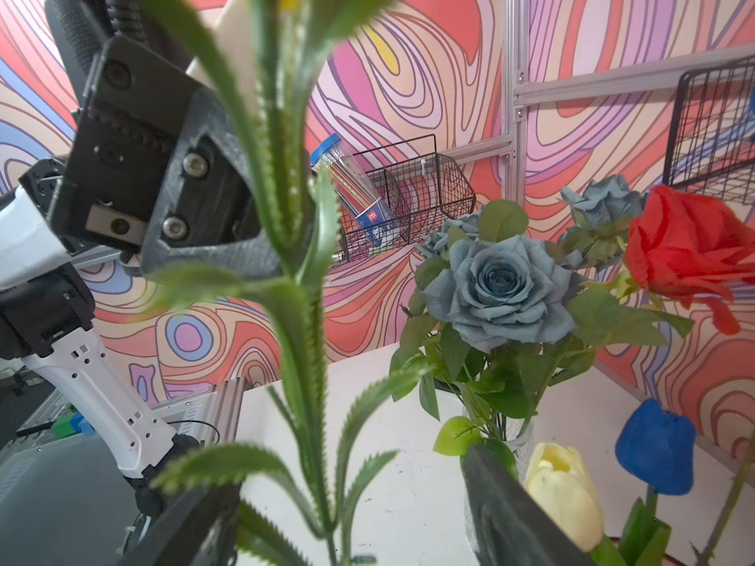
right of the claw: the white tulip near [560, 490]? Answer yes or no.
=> yes
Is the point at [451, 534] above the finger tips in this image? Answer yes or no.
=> no
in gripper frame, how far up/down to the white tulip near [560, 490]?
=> 6.1 cm down
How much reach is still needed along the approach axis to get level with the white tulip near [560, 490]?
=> 3.1 cm
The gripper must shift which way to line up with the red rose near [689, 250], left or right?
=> right
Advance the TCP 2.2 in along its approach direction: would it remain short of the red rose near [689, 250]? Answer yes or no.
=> yes
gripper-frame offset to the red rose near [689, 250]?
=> 18.8 cm right / 2.3 cm up / 10.7 cm forward
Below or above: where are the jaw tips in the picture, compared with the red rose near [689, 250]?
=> below
